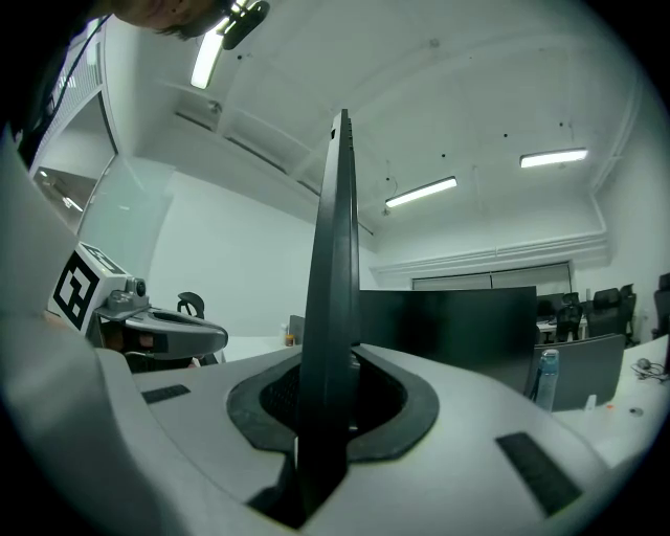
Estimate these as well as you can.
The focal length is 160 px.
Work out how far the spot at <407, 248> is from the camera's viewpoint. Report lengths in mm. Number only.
3738
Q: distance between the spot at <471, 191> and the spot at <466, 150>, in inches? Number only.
38.9
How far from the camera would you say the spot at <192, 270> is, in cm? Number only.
148.6
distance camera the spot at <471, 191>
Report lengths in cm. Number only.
243.4
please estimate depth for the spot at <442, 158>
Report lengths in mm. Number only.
2080
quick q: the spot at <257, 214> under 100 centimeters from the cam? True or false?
false
